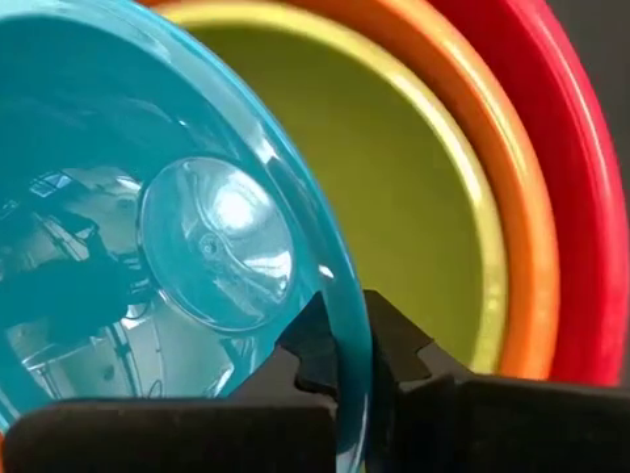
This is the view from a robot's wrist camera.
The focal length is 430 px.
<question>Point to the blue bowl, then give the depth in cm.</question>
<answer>89,210, 15 cm</answer>
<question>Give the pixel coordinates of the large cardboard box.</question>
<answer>This photo doesn't show any large cardboard box.</answer>
